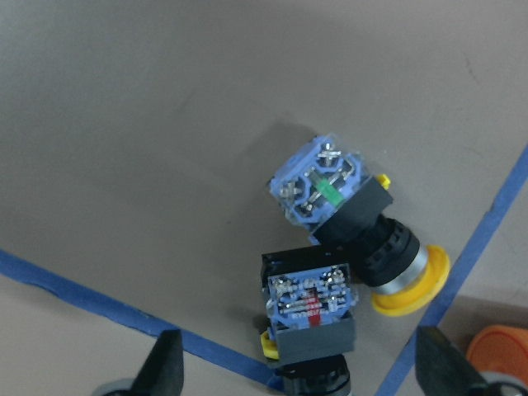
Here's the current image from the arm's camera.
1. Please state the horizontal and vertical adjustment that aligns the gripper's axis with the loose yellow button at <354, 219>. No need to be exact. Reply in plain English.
Correction is 21mm right and 51mm up.
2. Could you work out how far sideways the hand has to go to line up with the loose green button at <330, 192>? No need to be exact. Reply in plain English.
It comes to 12mm right.
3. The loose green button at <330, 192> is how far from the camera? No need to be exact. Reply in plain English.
146mm.
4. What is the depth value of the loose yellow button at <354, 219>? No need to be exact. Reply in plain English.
147mm from the camera.
